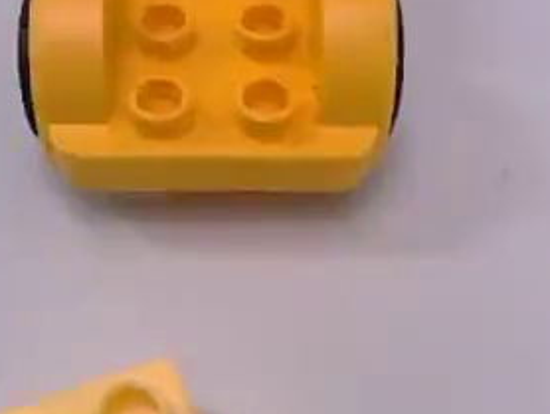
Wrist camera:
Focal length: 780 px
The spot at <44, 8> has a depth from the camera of 118 mm.
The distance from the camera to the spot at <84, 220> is 134 mm.
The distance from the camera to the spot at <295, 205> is 138 mm.
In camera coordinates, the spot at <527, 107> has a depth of 153 mm.
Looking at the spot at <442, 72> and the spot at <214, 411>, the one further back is the spot at <442, 72>.
